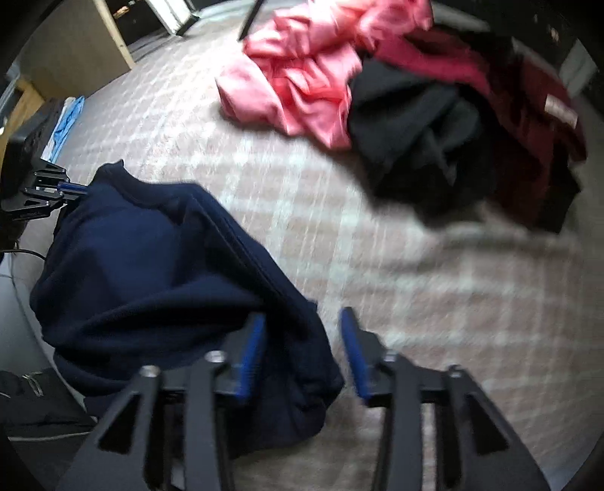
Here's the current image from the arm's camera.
Input: Of pixel (270, 437) and pixel (245, 358), which is a longer way from the camera? Tell me briefly.
Output: Pixel (270, 437) is more distant.
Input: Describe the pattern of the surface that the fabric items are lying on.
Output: A plaid or checked pattern
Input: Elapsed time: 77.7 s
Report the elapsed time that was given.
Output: 77.7 s
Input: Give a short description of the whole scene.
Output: Several crumpled pieces of fabric lie on a checked cloth surface, with a dark navy one on the left and a pile of pink, black and dark red ones at the top. Black gripper jaws with blue parts reach in from the bottom edge, and another black gripper is at the left, by the navy fabric.
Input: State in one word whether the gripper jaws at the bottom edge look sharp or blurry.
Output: Blurry
Input: How far is the point at (302, 87) from where the picture was taken? Tell me briefly.
Output: Around 5.8 inches.
